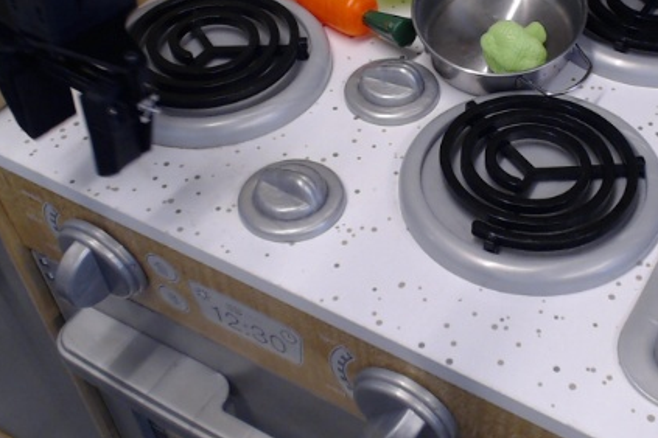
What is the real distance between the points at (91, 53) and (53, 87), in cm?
7.4
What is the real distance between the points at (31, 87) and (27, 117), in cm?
1.5
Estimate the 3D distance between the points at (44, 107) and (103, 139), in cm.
6.2
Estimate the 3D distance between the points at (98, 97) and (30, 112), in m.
0.072
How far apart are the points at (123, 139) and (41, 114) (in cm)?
5.5
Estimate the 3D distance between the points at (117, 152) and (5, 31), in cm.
7.5
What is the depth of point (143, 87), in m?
0.396
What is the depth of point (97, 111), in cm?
39.6
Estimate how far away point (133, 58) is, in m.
0.386
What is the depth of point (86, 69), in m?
0.410
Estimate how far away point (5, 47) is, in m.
0.420
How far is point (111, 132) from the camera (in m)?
0.403
